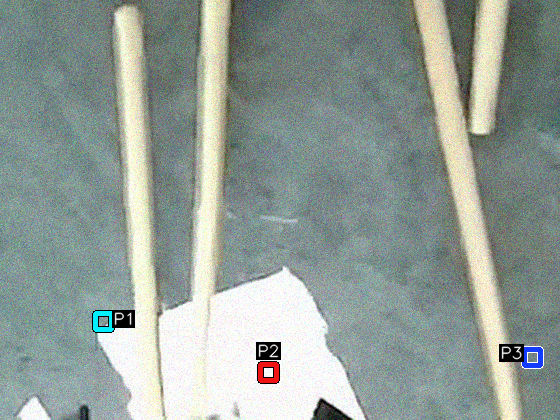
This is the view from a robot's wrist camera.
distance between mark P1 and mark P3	11.1 centimeters
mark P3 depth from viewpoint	22.5 centimeters
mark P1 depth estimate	21.9 centimeters
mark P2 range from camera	22.4 centimeters
